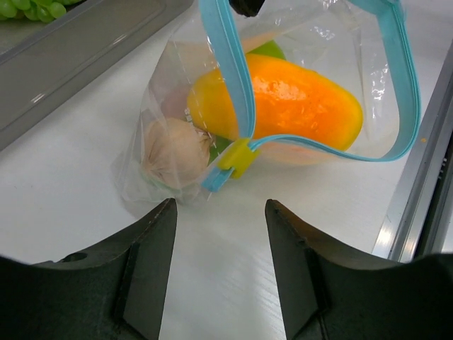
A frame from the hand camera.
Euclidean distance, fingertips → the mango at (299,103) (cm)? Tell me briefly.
About 7.8 centimetres from the mango at (299,103).
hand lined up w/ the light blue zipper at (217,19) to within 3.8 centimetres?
Nope
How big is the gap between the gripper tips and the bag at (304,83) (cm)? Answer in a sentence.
I'd put it at 9.1 centimetres.
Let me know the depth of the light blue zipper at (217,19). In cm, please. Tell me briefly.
Close to 10.1 centimetres.
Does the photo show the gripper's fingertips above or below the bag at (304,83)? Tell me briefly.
In the photo, the gripper's fingertips are below the bag at (304,83).
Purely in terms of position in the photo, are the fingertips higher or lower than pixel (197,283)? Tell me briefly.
In the photo, the fingertips appear higher than pixel (197,283).
